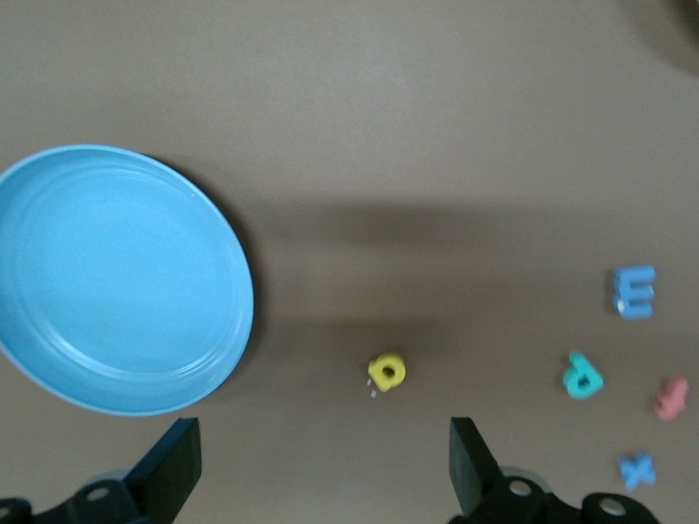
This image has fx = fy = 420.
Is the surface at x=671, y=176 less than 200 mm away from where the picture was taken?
no
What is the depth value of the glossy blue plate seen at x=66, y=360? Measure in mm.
approx. 320 mm
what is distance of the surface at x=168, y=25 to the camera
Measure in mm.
approx. 267 mm
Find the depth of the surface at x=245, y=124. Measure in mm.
approx. 281 mm
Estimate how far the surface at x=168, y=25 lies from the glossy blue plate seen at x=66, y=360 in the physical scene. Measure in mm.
approx. 253 mm
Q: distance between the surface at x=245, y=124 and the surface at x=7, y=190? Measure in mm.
approx. 163 mm
